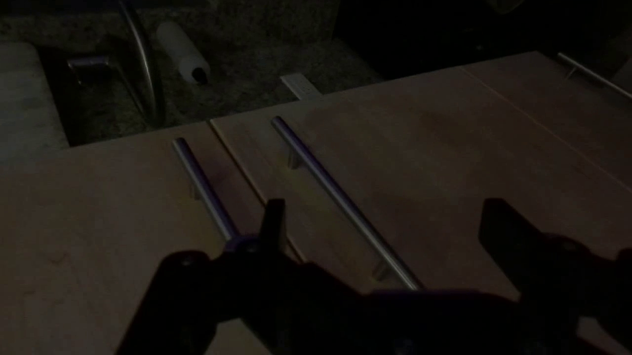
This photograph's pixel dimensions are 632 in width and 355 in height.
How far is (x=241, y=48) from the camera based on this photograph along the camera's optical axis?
3.292 feet

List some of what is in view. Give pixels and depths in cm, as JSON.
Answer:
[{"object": "door", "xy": [99, 222], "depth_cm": 25.7}]

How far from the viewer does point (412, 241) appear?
1.012ft

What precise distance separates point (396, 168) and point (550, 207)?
16.9cm

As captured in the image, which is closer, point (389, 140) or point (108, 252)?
point (108, 252)

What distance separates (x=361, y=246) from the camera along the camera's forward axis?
293 millimetres

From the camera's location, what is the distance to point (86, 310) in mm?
217

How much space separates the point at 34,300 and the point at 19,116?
0.551 metres

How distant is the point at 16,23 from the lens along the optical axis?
69.3 cm

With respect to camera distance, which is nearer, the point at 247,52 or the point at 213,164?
the point at 213,164

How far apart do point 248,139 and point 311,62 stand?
76.5cm

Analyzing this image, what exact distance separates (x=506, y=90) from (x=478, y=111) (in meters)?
0.102

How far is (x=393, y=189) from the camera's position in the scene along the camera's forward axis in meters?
0.347

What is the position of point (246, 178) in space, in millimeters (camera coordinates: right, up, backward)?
(-63, 0, -319)

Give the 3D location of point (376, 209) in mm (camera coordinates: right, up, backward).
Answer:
(52, -28, -324)

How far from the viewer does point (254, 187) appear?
312 mm

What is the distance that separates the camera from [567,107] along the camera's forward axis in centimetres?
54.9

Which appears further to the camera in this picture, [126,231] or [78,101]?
[78,101]
